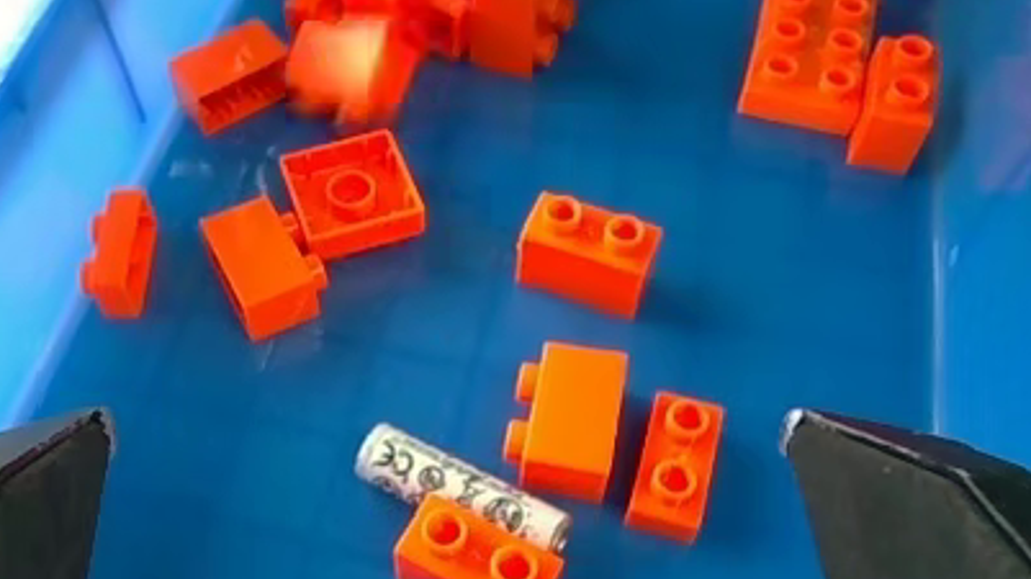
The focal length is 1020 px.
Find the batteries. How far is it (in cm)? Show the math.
Location: (464, 495)
Edges: (360, 446), (563, 534)
Size in the image = sqrt((563 - 360)**2 + (534 - 446)**2) = 221 px
True size ~ 4.6 cm
Depth = focal length * true size / size in the image = 1020 * 4.6 / 221 = 21.2 cm
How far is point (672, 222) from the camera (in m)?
0.253
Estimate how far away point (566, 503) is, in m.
0.216
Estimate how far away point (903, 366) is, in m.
0.228
